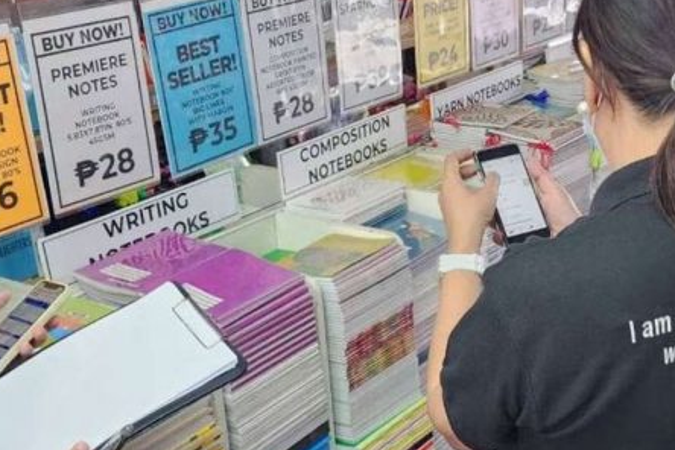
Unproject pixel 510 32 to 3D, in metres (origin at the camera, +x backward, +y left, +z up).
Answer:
(-2.58, -0.47, 0.53)

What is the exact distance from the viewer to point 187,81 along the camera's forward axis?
6.17 ft

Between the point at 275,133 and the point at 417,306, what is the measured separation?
1.61 feet

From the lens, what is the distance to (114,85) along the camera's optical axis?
5.84 feet

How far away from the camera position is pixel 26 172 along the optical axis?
170 centimetres

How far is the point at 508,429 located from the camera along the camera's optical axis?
1152 mm

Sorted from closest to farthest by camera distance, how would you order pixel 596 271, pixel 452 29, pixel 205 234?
pixel 596 271 → pixel 205 234 → pixel 452 29

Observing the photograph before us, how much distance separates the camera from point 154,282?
5.37ft

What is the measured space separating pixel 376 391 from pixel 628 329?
1007 mm

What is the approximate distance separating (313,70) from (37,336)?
3.10ft

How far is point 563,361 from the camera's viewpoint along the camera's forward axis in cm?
104

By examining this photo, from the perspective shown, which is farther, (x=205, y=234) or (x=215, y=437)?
(x=205, y=234)

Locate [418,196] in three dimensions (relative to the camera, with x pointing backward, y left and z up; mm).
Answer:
(-2119, -183, 63)

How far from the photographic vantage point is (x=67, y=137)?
173 centimetres

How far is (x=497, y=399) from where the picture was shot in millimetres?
1103

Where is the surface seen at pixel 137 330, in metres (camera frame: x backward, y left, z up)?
(-1.40, 0.29, -0.15)

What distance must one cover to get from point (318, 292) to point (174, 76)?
501mm

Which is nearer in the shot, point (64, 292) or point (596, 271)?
point (596, 271)

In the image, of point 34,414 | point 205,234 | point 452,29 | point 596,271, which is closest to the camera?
point 596,271

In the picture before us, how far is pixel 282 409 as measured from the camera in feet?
5.77

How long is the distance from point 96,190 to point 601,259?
108 centimetres

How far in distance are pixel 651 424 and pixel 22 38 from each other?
121 centimetres

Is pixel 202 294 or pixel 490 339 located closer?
pixel 490 339
